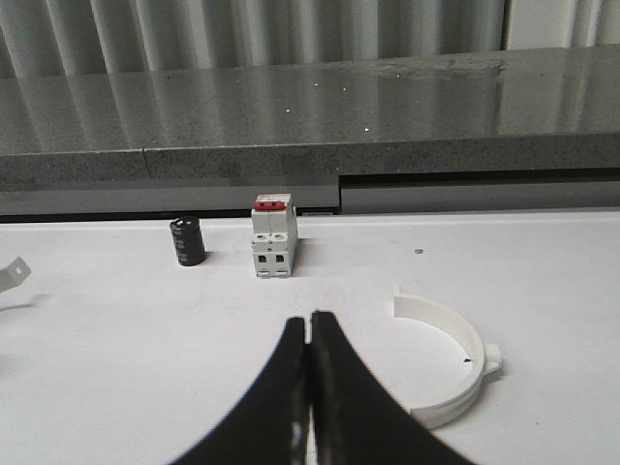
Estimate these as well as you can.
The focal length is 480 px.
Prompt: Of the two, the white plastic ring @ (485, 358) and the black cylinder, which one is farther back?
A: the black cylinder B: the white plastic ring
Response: A

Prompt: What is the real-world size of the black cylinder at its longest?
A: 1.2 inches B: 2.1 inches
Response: B

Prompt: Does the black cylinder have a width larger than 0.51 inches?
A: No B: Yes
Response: B

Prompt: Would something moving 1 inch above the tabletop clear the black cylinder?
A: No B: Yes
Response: A

